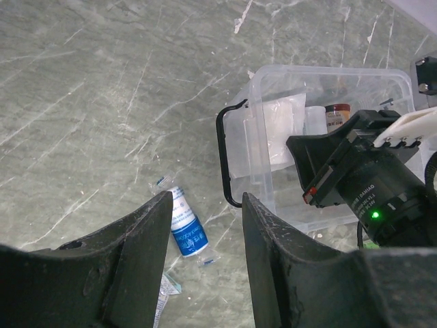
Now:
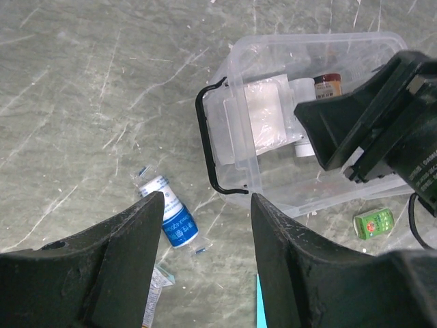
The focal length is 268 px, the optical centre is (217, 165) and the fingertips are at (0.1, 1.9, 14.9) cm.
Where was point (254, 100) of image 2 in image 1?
[271, 122]
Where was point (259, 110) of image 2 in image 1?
[276, 131]
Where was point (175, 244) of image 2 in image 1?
[185, 253]
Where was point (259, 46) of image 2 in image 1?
[278, 74]
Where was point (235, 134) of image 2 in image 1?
[253, 150]
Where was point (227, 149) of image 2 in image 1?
[243, 165]
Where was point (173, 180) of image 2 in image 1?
[188, 192]
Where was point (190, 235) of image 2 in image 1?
[200, 245]
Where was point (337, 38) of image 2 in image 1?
[348, 72]
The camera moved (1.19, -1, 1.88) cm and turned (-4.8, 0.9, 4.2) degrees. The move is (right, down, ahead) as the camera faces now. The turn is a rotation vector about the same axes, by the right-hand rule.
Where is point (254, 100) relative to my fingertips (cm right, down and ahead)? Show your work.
Same point in image 1: (271, 122)
Lens distortion: small
With the camera's turn undone = (271, 122) rotated by (4.8, -0.9, -4.2) degrees = (263, 95)
Shift in x = 263 - 254 = 9 px, too small to triangulate
Estimated depth ≈ 33.0 cm
Right of the camera = (x - centre x) * depth / focal length = (254 - 217) * 33.0 / 268 = 4.6 cm
Down from the camera = (y - centre y) * depth / focal length = (100 - 165) * 33.0 / 268 = -8.0 cm
From the fingertips = (right, down, depth) - fingertips = (4.6, -8.0, 33.0) - (0.1, 1.9, 14.9) = (4.5, -9.9, 18.1) cm
Between the fingers? no
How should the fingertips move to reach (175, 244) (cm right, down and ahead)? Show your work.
Same point in image 1: (185, 253)
Lens distortion: small
With the camera's turn undone = (185, 253) rotated by (4.8, -0.9, -4.2) degrees = (187, 231)
Shift in y = 231 - 244 = -13 px
Pixels from centre = 231 - 165 = 66 px
Depth = (focal length * move down - pixels from centre * move ahead) / shift = (268 * (-1) - 66 * 1.88) / (-13) = (-268 - 124.08) / (-13) = -392.08 / (-13) = 30.2 cm
Right of the camera = (x - centre x) * depth / focal length = (175 - 217) * 30.2 / 268 = -4.7 cm
Down from the camera = (y - centre y) * depth / focal length = (244 - 165) * 30.2 / 268 = 8.9 cm
From the fingertips = (right, down, depth) - fingertips = (-4.7, 8.9, 30.2) - (0.1, 1.9, 14.9) = (-4.8, 7.0, 15.3) cm
Between the fingers? no
